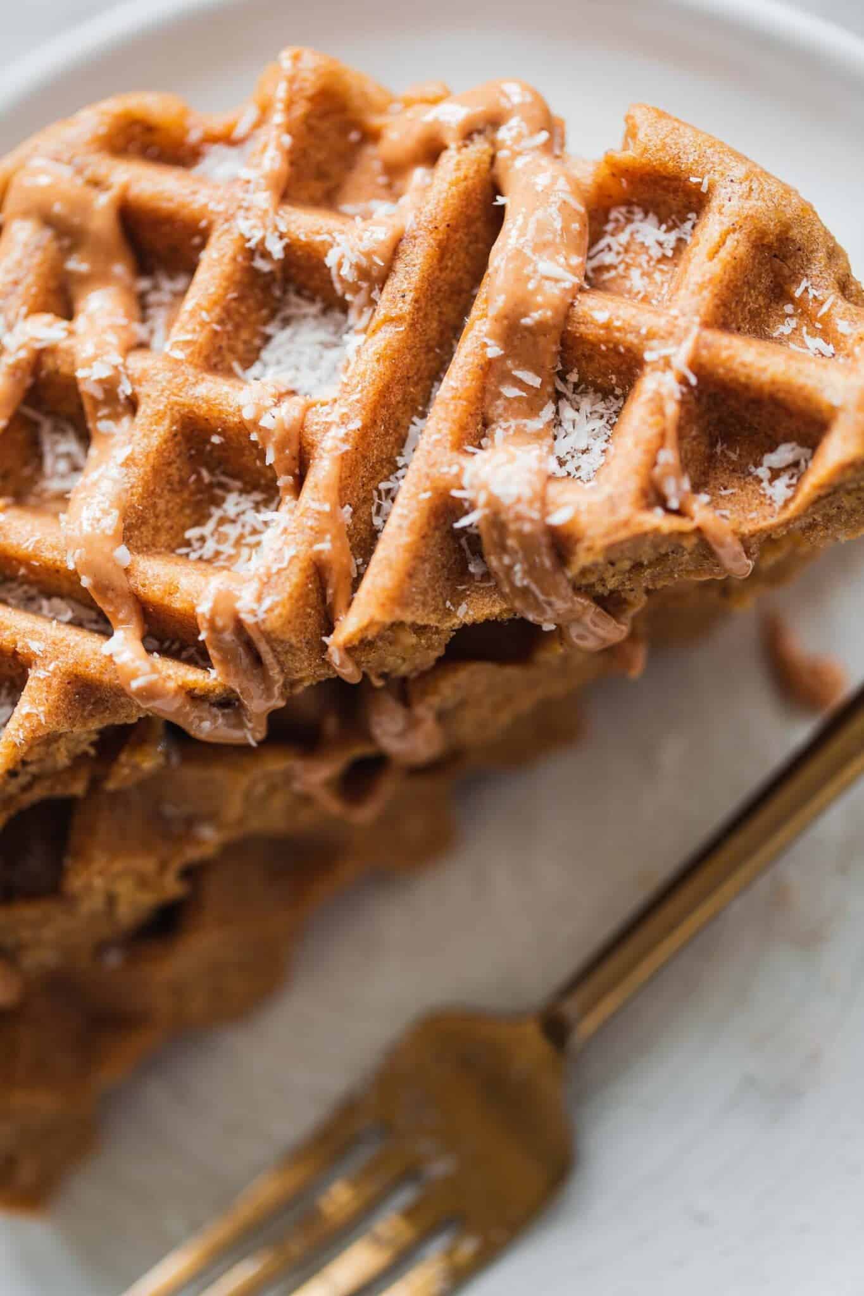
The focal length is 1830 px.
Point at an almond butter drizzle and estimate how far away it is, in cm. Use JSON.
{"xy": [519, 335], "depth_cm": 19.5}
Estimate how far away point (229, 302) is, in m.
0.211
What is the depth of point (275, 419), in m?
0.200
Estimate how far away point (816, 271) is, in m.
0.199
